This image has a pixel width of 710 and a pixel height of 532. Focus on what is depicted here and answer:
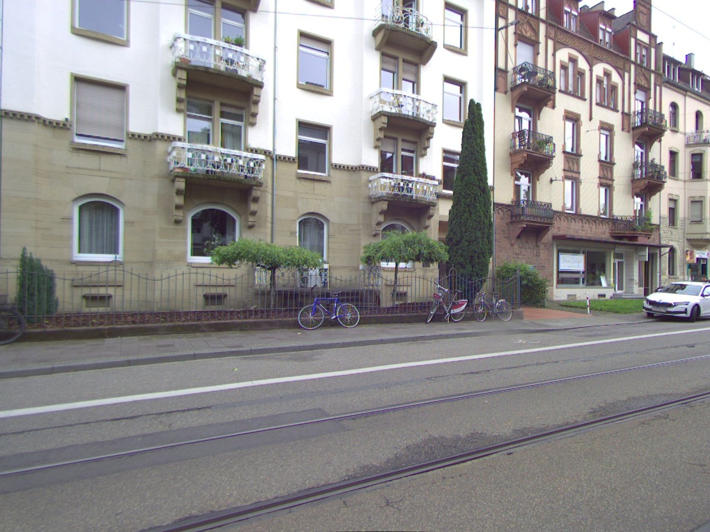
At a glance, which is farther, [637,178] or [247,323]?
[637,178]

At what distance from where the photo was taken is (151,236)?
15.1 meters

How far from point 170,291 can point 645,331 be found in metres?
14.6

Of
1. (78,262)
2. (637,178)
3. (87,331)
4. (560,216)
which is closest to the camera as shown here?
(87,331)

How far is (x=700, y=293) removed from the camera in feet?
54.0

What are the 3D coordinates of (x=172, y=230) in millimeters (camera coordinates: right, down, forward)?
(-6196, -1151, 15358)

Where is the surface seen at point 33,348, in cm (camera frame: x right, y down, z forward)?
(-538, 133, 771)

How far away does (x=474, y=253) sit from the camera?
14.8 metres

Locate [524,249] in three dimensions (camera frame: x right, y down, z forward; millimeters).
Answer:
(9427, -863, 23747)

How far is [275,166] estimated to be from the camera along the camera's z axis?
17.4 m

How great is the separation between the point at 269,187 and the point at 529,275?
1239 centimetres

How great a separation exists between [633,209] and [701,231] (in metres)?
6.96

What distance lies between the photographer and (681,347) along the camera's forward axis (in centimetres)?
858

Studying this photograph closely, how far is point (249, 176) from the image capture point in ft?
51.2

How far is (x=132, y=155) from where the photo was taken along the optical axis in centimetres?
1517

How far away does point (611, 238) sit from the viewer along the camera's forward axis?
2712 centimetres

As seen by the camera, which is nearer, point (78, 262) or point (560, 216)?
point (78, 262)

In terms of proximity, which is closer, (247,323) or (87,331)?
(87,331)

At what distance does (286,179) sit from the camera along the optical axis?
17599 millimetres

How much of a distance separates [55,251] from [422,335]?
463 inches

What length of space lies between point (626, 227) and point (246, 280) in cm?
2416

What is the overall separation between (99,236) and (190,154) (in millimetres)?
4155

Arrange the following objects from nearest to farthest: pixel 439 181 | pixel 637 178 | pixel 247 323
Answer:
pixel 247 323 < pixel 439 181 < pixel 637 178
